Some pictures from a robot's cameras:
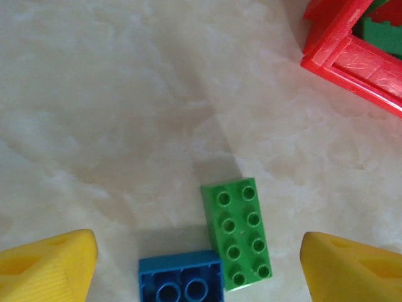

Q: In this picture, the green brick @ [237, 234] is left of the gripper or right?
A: right
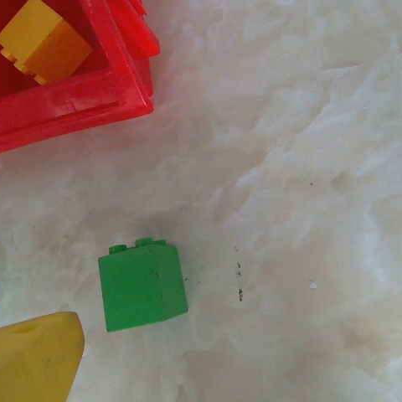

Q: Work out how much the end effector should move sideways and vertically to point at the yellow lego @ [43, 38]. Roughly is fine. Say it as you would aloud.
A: twelve centimetres to the left, then eight centimetres up
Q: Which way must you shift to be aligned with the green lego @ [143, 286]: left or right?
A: left
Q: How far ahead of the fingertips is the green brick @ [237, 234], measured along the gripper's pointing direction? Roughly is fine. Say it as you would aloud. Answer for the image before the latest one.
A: four centimetres
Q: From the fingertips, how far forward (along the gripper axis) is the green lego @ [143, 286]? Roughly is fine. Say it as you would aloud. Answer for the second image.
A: six centimetres
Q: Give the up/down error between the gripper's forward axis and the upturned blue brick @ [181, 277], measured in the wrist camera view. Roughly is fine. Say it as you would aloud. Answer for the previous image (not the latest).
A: five centimetres down
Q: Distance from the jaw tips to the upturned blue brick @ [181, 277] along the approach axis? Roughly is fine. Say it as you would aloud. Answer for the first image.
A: three centimetres
